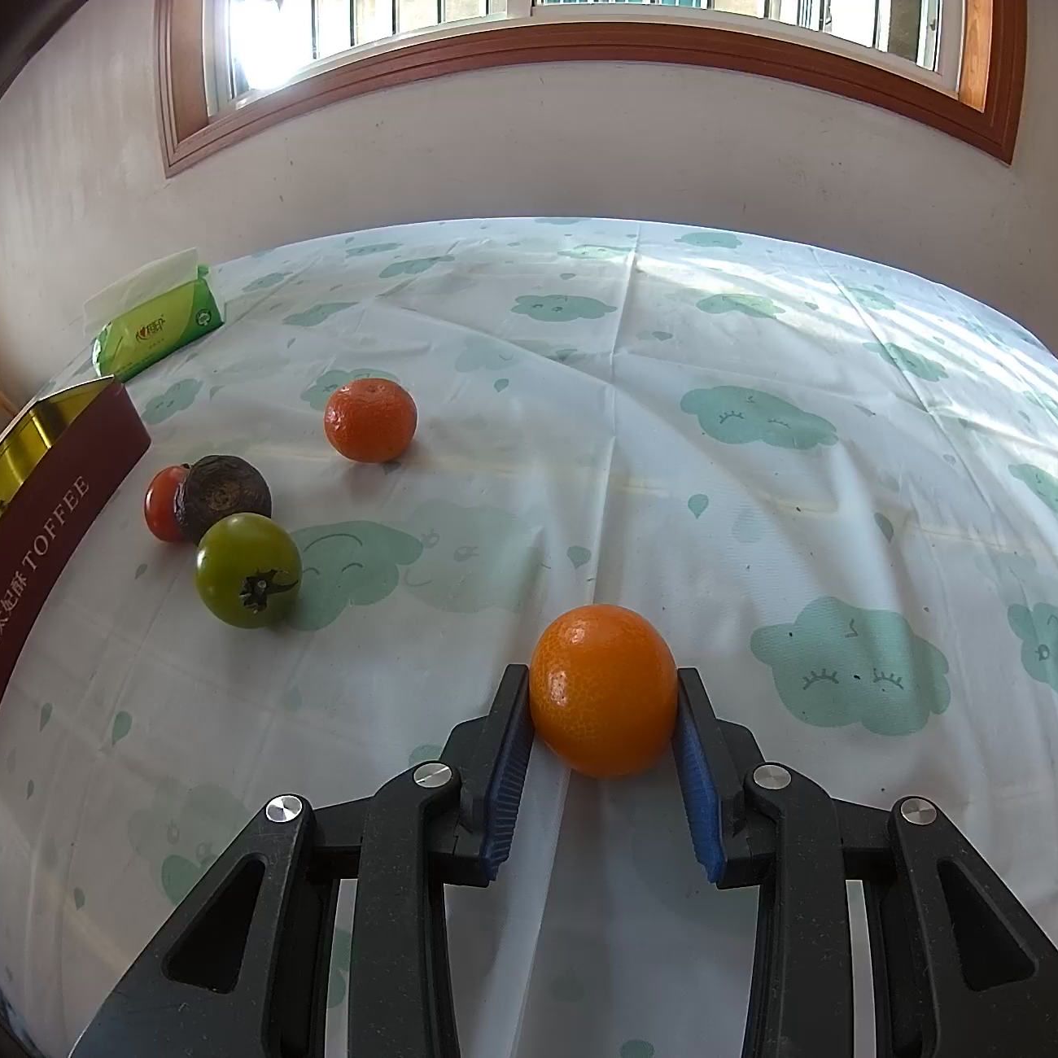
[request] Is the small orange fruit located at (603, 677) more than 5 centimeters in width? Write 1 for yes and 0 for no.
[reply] 0
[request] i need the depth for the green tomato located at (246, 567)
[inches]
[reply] Roughly 4.6 inches.
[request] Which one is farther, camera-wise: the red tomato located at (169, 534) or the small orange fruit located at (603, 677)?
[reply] I'd go with the red tomato.
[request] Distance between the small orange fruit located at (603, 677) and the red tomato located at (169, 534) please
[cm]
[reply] That's roughly 18.4 centimeters.
